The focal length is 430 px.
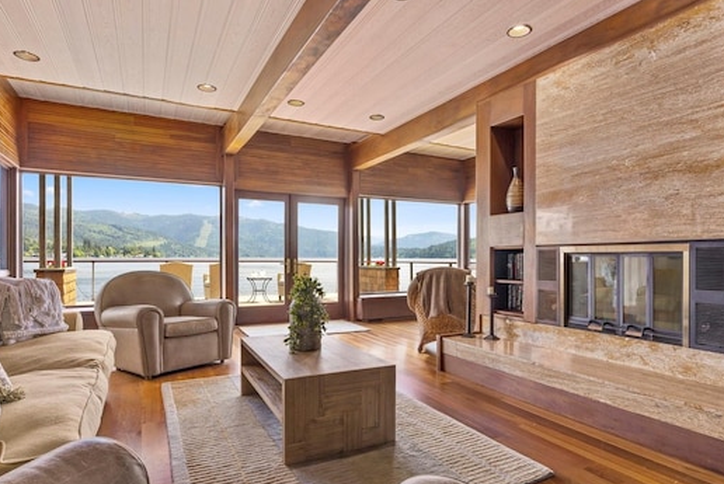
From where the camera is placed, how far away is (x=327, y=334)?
18.8 feet

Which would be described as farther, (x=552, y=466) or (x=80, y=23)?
(x=80, y=23)

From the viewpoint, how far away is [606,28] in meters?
3.16

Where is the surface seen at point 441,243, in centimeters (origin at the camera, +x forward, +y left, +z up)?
(850, -158, -4)

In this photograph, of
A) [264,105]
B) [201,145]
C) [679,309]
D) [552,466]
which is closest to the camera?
[552,466]

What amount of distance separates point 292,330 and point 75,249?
18.0 ft

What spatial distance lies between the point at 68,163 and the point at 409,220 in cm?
516

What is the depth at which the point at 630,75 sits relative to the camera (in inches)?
119

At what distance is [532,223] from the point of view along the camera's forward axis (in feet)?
12.5

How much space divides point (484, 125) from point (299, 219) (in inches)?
142

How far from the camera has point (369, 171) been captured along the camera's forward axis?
7437 millimetres

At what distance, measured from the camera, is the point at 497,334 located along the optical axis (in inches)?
162

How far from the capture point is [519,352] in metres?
3.30

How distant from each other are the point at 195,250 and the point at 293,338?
560 centimetres

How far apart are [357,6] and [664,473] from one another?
9.78 feet

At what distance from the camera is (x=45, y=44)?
3814 mm

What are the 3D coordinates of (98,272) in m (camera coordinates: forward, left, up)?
(7.01, 4.11, -0.50)

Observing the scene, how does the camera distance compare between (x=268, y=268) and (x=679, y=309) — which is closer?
(x=679, y=309)

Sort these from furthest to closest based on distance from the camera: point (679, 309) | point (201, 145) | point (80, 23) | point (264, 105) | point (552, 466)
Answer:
point (201, 145) → point (264, 105) → point (80, 23) → point (679, 309) → point (552, 466)

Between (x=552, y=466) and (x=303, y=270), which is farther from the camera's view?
(x=303, y=270)

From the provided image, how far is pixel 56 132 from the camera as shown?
552cm

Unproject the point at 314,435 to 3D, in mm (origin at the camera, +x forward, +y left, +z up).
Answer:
(2240, 242, -1010)

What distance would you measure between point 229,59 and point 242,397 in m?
2.94
